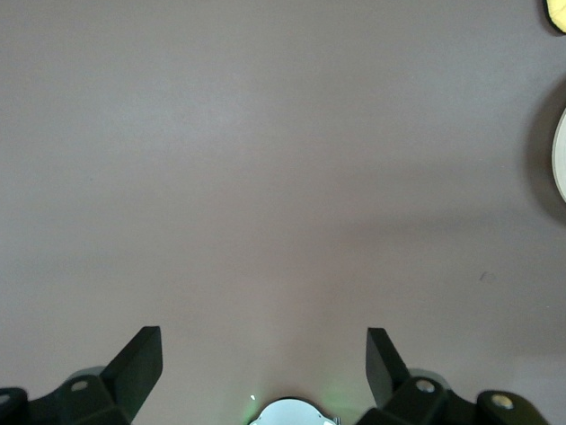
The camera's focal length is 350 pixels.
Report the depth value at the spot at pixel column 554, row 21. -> 0.529 m.
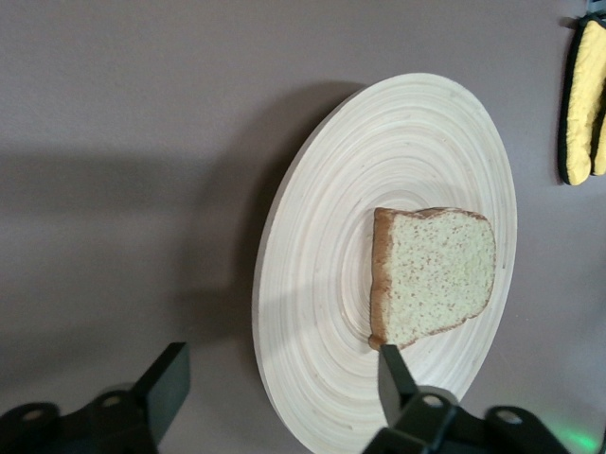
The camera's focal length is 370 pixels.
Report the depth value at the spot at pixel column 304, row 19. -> 0.248 m.
